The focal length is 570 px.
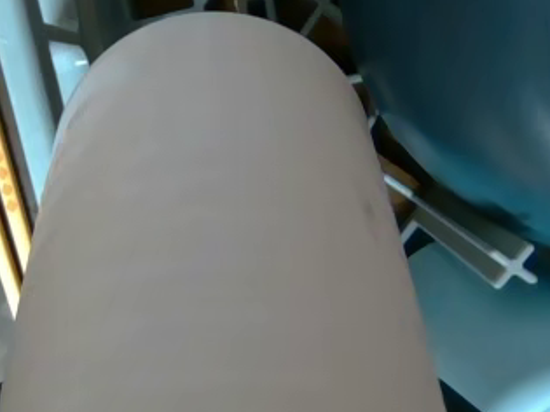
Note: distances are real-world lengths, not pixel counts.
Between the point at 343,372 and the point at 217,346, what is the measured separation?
0.015 metres

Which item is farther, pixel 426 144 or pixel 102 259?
pixel 426 144

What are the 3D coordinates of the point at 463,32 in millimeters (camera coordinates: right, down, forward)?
(42, -40, 137)

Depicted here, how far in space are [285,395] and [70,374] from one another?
0.026 m

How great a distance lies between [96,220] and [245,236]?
0.072 ft

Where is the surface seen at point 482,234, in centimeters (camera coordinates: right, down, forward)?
(5.5, 0.8, 16.1)

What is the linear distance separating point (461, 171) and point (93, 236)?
0.356 ft

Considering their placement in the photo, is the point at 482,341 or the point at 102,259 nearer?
the point at 102,259

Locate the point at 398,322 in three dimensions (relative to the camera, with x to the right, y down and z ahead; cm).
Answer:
(1.7, 1.6, 8.1)

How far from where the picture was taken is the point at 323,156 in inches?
3.69

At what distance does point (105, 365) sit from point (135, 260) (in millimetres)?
14

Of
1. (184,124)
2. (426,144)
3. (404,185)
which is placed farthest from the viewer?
(404,185)

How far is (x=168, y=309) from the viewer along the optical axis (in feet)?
0.224

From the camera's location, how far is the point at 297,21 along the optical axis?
208 millimetres

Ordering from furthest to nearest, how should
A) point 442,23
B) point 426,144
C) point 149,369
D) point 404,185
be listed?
point 404,185 > point 426,144 > point 442,23 > point 149,369

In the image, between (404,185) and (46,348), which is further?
(404,185)

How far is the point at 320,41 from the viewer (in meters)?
0.208

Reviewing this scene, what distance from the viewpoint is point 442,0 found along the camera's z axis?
0.137 meters

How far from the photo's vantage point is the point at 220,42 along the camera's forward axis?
10.3cm

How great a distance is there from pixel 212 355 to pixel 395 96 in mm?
113

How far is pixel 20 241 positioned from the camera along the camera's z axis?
23.3 cm

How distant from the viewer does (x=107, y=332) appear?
0.067 metres

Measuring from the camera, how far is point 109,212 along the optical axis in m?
0.079
